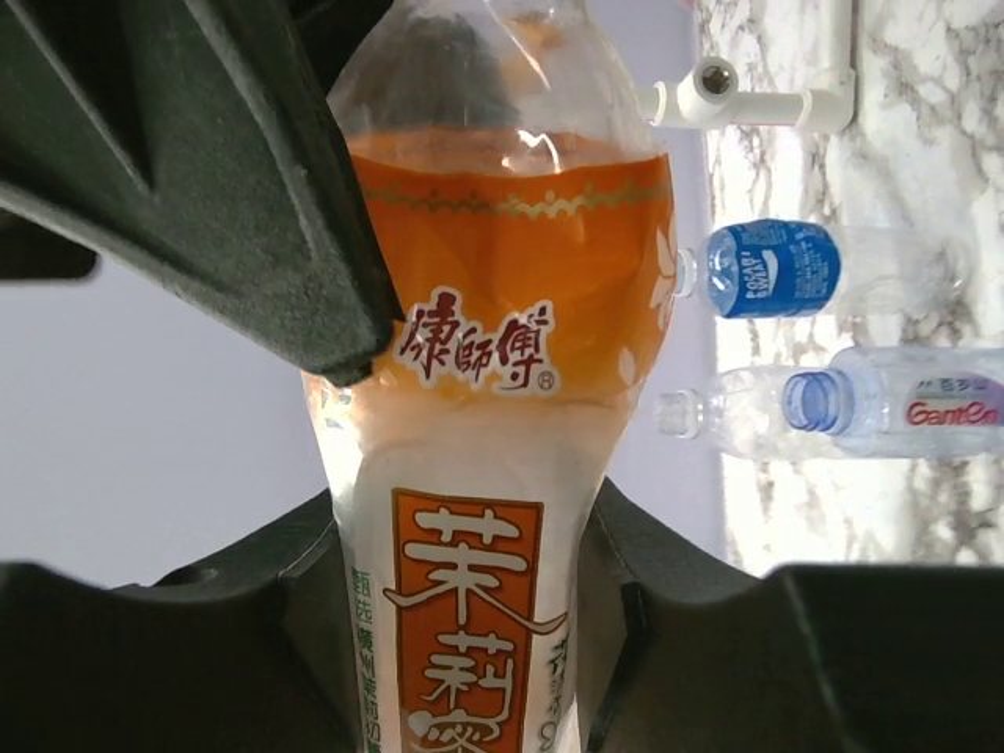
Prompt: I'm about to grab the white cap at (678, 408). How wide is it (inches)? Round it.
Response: 1 inch.

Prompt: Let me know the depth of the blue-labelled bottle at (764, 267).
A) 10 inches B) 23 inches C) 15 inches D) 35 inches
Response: C

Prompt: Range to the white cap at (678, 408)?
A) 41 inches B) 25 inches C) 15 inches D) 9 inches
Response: C

